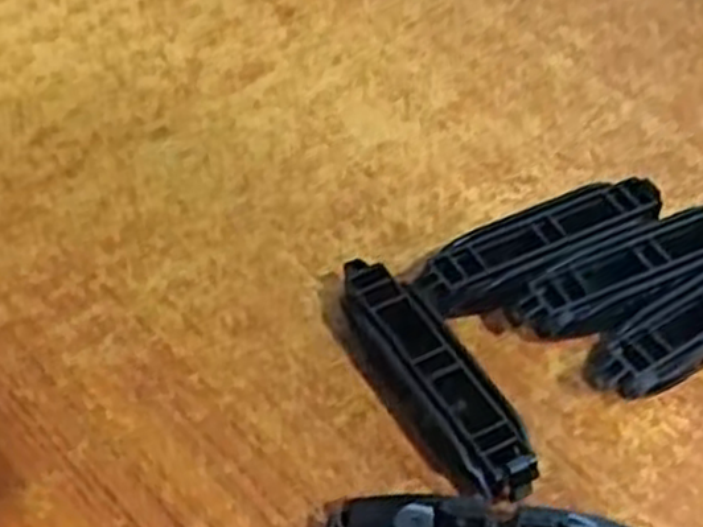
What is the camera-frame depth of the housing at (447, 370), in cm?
27.5
